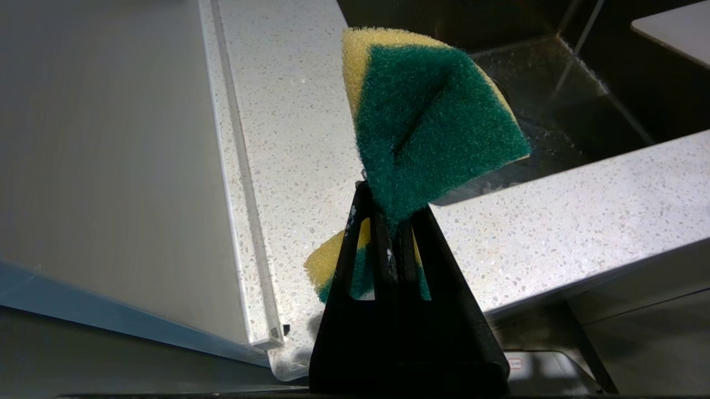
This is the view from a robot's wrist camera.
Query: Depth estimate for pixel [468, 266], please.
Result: 30.7 centimetres
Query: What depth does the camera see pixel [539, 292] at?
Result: 29.8 centimetres
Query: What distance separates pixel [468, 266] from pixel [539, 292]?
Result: 6.0 centimetres
